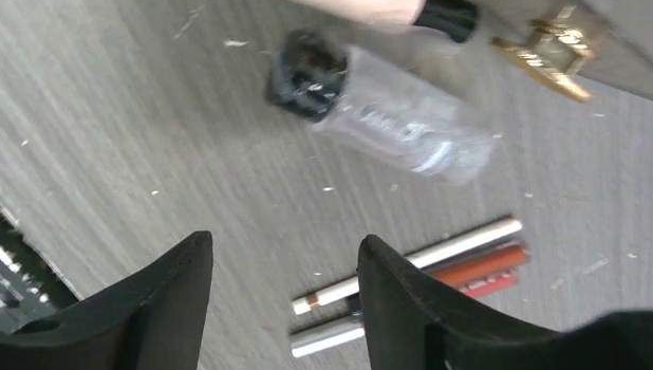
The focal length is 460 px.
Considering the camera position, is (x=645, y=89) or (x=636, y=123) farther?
(x=636, y=123)

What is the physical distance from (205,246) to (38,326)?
0.07 m

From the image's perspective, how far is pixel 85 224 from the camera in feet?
0.62

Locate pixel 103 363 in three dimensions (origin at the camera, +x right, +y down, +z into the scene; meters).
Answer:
(-0.031, 0.025, 0.062)

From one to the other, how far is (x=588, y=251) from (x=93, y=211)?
0.28 meters

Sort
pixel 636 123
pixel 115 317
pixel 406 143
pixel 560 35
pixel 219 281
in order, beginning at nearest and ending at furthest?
pixel 115 317, pixel 560 35, pixel 406 143, pixel 219 281, pixel 636 123

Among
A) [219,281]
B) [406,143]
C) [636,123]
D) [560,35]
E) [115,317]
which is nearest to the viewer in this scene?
[115,317]

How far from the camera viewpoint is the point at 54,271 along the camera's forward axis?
0.647 feet

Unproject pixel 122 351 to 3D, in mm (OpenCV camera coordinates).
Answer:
(-32, 26, 68)

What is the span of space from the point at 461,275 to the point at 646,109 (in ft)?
0.41

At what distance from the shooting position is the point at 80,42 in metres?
0.16

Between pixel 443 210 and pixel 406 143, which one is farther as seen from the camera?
pixel 443 210

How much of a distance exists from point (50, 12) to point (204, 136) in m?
0.07

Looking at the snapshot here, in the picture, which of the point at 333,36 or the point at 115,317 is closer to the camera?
the point at 115,317

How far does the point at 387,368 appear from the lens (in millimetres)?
106

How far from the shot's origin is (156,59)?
16.7 centimetres

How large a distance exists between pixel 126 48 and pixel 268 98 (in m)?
0.06

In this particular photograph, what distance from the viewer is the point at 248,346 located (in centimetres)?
24.8

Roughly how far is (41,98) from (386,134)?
0.13 metres

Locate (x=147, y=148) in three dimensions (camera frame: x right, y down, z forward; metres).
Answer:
(-0.073, -0.015, 0.182)

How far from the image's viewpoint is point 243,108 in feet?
0.61

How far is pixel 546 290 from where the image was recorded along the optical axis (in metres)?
0.29

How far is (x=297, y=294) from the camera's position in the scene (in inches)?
9.42
